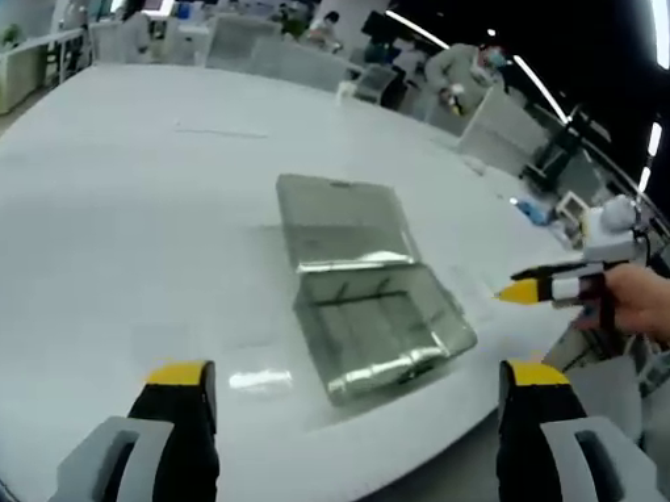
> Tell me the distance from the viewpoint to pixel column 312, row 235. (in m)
About 0.29m.
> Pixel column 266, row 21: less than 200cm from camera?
Yes.
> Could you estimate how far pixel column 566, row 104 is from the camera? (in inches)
About 123in.
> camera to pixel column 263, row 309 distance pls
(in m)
About 0.26m.
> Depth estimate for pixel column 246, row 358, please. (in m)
About 0.22m.
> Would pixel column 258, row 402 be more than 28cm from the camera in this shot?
No.
